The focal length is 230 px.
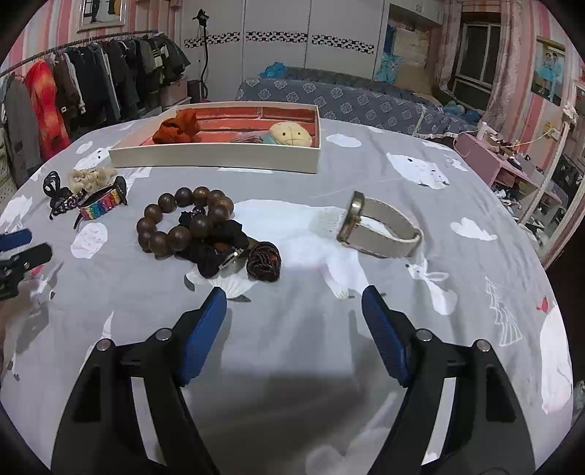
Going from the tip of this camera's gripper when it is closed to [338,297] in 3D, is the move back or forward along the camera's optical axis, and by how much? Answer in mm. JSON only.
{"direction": "forward", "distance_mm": 21}

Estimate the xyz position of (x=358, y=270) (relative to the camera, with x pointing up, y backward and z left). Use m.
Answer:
(-0.029, -0.167, -0.051)

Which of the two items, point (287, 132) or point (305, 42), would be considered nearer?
point (287, 132)

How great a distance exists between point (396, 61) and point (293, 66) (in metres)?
1.552

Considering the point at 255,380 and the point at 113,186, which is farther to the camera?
the point at 113,186

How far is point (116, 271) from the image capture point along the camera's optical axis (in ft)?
0.488

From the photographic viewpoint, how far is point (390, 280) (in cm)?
16.1

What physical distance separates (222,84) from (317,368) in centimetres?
368.4

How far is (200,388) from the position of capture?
98 mm

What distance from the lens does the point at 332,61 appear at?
251.6 centimetres

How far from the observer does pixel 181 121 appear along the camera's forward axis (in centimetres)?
27.6

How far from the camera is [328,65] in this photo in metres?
2.571

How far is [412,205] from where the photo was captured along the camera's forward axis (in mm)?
235

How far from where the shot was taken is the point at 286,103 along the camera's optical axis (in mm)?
419

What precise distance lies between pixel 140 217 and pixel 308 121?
0.365m

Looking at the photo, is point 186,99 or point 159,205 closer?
point 159,205

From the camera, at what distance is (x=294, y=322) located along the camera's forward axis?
0.446 ft

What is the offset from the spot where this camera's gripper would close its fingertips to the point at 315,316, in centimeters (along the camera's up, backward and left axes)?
(-1.8, -1.0, -1.4)

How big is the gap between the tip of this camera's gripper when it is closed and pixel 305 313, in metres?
0.022

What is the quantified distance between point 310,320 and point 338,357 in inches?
1.21

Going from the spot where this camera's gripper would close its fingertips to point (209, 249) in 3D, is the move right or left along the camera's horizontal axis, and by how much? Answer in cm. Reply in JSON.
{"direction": "left", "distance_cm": 6.1}

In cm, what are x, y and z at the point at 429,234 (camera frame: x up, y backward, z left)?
(-0.2, -20.2, -14.1)

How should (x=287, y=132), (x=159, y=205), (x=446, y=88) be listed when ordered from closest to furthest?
(x=159, y=205), (x=287, y=132), (x=446, y=88)

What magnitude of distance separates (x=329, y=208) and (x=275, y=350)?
145mm

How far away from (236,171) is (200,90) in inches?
126.86

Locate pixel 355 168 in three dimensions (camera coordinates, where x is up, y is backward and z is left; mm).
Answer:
(86, -287, -85)

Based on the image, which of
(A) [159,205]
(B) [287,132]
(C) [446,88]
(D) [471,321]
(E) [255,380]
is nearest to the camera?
(E) [255,380]
